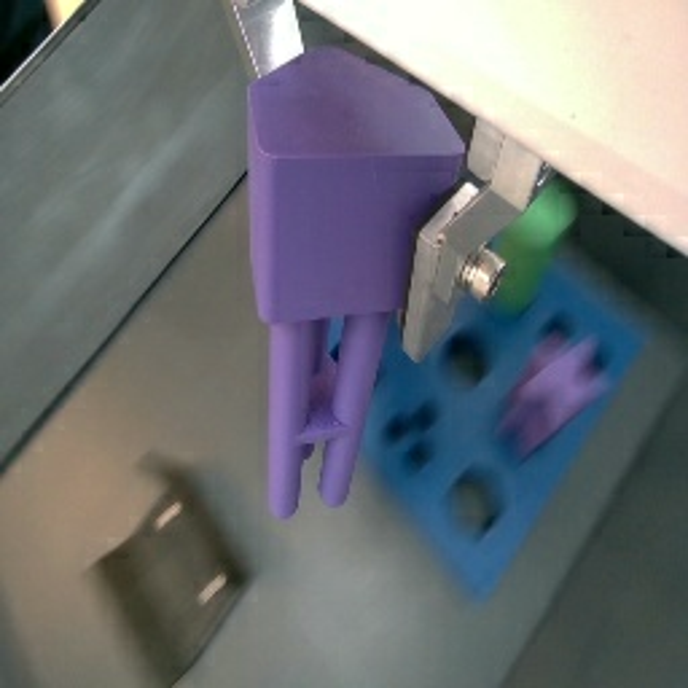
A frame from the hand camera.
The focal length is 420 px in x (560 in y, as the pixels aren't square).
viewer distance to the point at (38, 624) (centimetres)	44
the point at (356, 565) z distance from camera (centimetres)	40
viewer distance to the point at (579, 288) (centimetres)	39
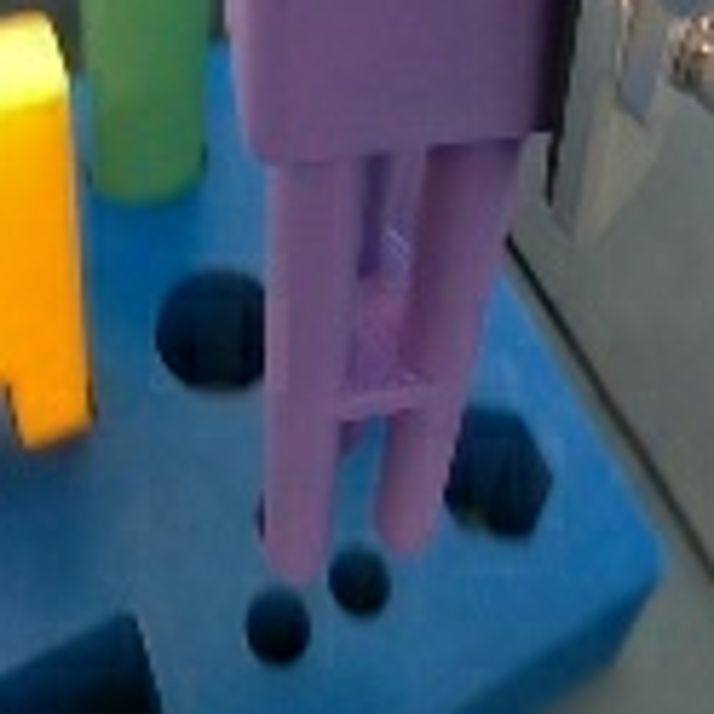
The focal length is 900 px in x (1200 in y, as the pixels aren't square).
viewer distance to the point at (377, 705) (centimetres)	26
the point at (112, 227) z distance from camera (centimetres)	33
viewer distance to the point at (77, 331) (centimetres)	26
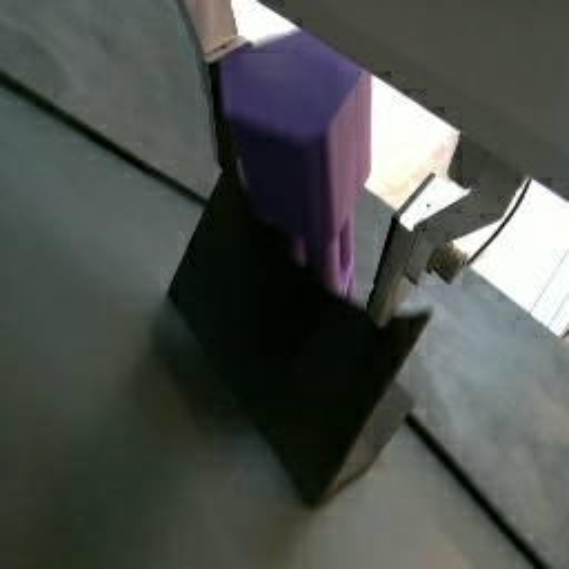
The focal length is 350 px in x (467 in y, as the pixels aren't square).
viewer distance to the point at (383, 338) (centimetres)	14
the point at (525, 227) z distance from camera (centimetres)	50
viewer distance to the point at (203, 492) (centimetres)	11
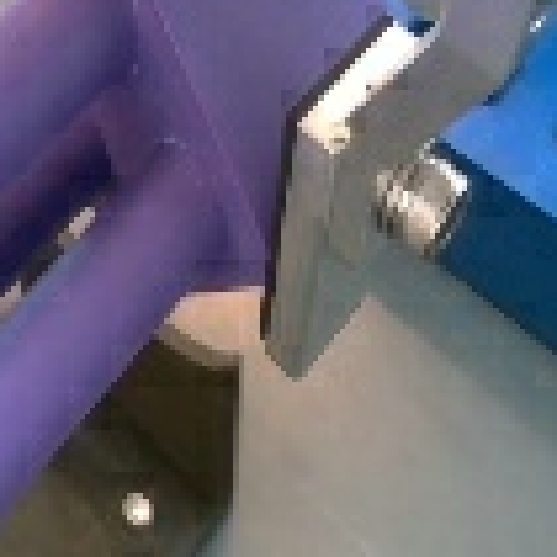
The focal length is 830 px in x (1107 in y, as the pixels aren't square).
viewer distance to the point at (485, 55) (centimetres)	10
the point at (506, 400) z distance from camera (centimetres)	36
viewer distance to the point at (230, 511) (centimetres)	33
